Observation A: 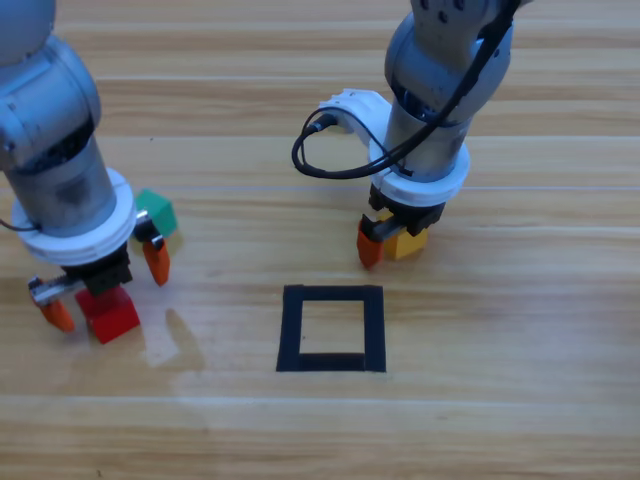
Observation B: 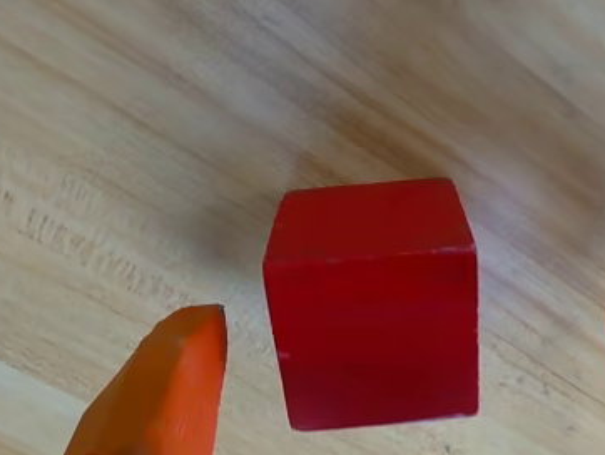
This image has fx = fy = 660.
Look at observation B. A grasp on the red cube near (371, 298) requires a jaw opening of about 3.9 cm.
